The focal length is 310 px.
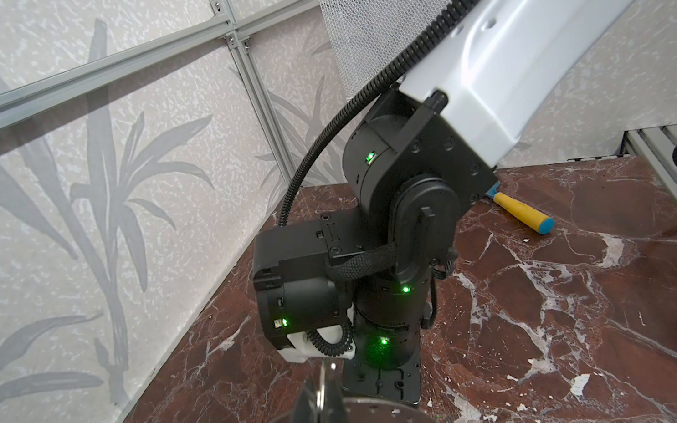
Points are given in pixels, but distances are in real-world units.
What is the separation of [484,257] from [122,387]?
0.60 meters

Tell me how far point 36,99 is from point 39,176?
9.3cm

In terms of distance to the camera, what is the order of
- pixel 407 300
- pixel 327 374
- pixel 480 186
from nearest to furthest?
1. pixel 327 374
2. pixel 480 186
3. pixel 407 300

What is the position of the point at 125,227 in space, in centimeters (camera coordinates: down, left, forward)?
(2.5, 35.3, 48.4)

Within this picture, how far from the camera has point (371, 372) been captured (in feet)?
0.82

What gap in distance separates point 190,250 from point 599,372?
2.054 feet

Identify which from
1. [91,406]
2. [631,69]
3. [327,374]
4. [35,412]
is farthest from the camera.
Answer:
[631,69]

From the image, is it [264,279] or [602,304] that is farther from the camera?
[602,304]

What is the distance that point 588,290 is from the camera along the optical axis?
386mm

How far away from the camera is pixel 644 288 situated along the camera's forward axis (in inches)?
14.57

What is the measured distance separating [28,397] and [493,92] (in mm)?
584

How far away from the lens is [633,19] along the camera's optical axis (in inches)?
20.27

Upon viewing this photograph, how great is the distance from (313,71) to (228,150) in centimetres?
26.1

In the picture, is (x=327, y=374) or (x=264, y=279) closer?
(x=327, y=374)

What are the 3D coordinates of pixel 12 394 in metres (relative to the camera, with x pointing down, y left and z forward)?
(0.212, 0.405, 0.347)

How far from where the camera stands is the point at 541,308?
0.39 meters

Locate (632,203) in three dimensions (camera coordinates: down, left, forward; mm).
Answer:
(-10, -425, 471)

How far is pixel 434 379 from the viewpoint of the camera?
0.35 metres

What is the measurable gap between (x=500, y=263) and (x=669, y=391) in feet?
0.64

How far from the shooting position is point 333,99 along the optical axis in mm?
743

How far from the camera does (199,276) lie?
605mm

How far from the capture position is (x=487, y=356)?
1.174 ft

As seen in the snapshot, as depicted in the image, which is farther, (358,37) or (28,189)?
(358,37)
